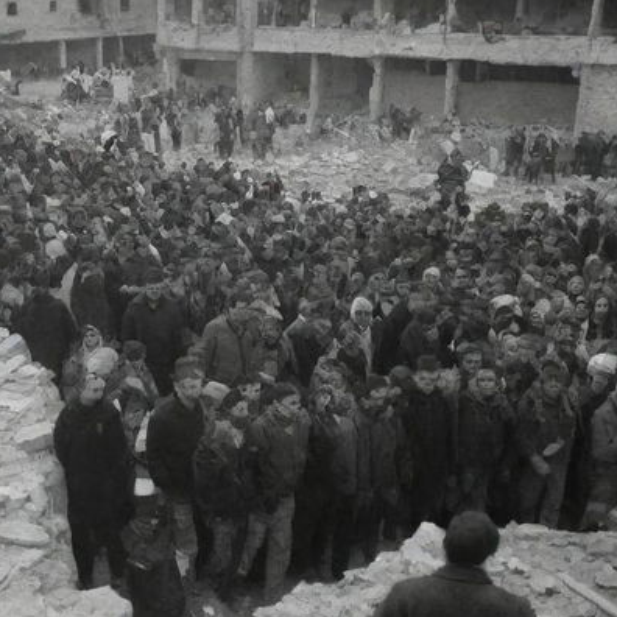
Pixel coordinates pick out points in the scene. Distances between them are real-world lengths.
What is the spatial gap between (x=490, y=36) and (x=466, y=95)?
2704 mm

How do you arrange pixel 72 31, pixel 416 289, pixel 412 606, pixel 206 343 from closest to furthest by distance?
1. pixel 412 606
2. pixel 206 343
3. pixel 416 289
4. pixel 72 31

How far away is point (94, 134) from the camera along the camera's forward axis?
27.8m

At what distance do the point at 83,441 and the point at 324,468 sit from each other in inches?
70.7

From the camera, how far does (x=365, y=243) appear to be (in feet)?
39.1

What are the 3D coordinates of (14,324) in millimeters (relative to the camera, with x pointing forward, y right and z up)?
(8577, -3139, -171)

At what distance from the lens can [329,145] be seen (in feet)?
93.2

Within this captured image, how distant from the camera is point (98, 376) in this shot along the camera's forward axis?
20.4ft

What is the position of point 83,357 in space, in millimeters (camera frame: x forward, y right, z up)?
(7358, -2054, -446)

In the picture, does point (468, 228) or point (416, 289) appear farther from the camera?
point (468, 228)

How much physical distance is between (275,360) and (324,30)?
24.8 m

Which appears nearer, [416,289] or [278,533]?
[278,533]

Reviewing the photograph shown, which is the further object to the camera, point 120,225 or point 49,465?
point 120,225

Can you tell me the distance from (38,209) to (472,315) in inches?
327

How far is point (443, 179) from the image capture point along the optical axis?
67.1ft

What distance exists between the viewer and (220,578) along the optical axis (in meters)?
6.18

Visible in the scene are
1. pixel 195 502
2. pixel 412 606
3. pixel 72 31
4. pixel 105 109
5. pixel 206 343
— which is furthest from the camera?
pixel 72 31

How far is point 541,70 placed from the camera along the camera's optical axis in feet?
94.9

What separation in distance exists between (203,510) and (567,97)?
2617cm

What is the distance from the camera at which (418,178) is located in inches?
936

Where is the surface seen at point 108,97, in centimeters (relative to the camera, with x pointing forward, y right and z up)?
(3305, -805, 845)

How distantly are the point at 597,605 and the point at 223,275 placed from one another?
579 cm

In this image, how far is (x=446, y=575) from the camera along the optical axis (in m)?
3.28
